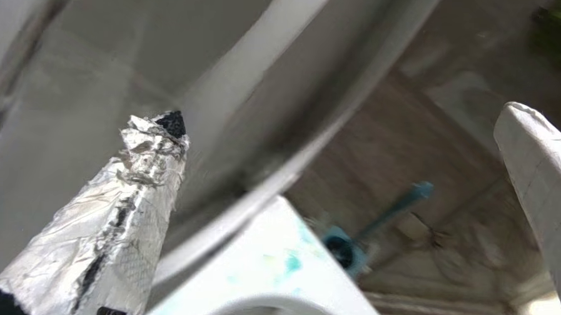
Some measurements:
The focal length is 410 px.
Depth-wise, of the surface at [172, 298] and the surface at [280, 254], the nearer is the surface at [172, 298].
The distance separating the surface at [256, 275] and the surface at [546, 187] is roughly 42.7 cm.
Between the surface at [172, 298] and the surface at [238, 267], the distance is 8.5 cm.
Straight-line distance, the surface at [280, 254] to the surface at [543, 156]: 44.8 cm.
